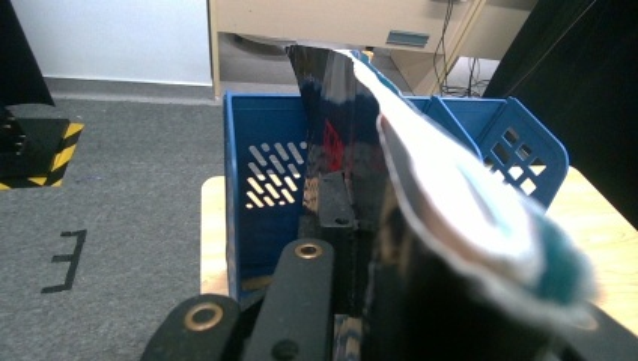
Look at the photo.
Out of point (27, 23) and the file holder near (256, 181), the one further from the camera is point (27, 23).
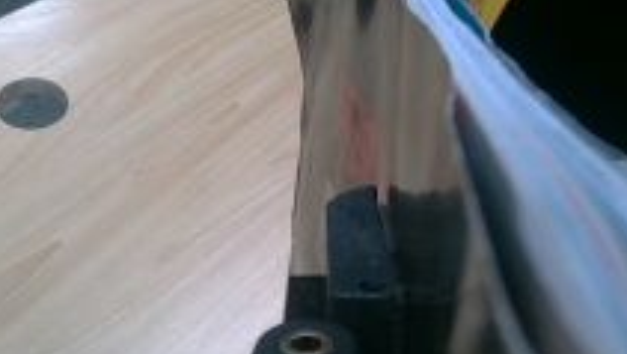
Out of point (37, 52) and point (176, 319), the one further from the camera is point (37, 52).
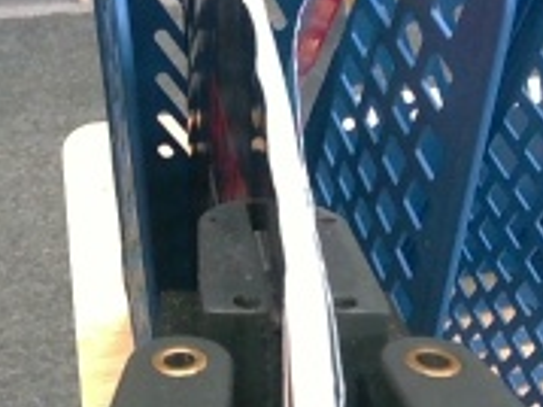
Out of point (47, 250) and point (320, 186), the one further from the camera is point (47, 250).
